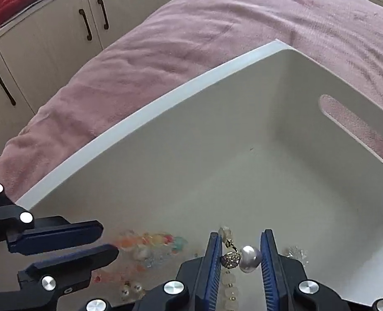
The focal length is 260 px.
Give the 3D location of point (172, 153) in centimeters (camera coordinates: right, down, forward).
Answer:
(-1.4, -0.2, 18.1)

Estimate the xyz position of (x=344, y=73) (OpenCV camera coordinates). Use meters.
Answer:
(0.199, -0.116, 0.285)

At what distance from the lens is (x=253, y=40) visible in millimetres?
344

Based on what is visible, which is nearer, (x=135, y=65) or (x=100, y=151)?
(x=100, y=151)

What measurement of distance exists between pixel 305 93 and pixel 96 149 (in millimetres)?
162

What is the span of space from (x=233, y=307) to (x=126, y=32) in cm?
103.9

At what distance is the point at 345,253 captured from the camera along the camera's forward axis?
0.564 ft

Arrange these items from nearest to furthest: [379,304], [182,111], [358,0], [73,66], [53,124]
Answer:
[379,304] < [182,111] < [53,124] < [358,0] < [73,66]

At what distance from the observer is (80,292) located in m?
0.187

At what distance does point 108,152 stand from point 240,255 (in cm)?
9.3

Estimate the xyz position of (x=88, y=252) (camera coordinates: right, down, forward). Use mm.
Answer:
(-58, 50, 122)

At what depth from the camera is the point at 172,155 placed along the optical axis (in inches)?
7.17

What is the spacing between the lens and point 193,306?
73 mm

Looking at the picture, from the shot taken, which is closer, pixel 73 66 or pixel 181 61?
pixel 181 61

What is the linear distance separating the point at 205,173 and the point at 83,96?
211mm

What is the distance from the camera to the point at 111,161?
15.1 cm

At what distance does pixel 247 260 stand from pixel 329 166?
0.141m

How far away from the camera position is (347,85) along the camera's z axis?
149mm

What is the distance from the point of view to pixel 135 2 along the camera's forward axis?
89.4 centimetres

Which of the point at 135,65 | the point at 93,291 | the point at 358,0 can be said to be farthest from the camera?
the point at 358,0

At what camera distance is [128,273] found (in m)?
0.192

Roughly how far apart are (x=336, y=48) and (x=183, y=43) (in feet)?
0.763

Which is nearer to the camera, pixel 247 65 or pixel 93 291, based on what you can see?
pixel 247 65
